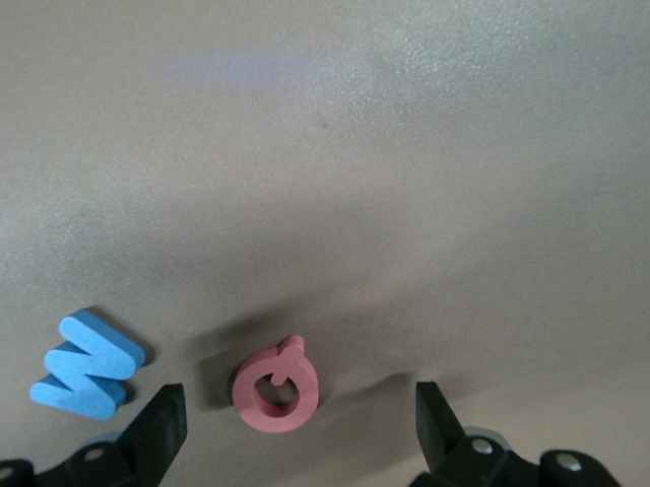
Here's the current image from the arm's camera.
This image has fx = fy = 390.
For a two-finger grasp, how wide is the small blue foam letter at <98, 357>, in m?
0.027 meters
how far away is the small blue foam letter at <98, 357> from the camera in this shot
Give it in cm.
14.6 centimeters
